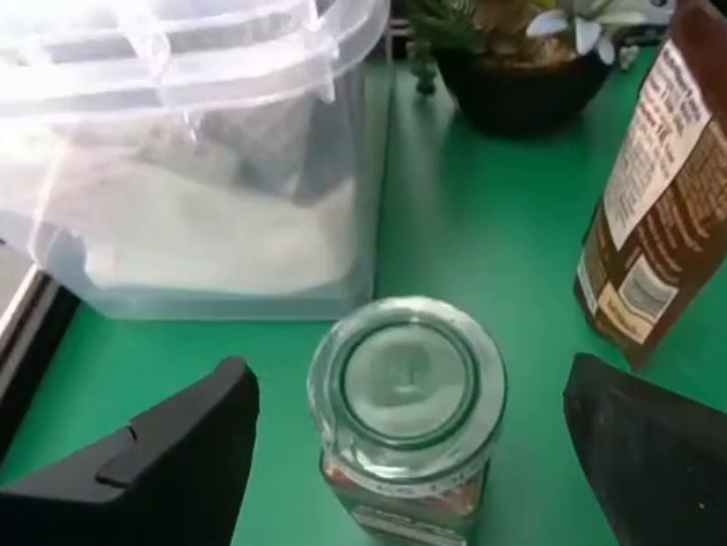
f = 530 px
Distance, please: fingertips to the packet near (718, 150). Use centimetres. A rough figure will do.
about 11 centimetres

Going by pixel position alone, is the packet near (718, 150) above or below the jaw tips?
above

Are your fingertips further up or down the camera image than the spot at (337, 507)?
up

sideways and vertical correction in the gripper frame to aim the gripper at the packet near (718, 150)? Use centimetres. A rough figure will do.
right 9 centimetres, up 4 centimetres

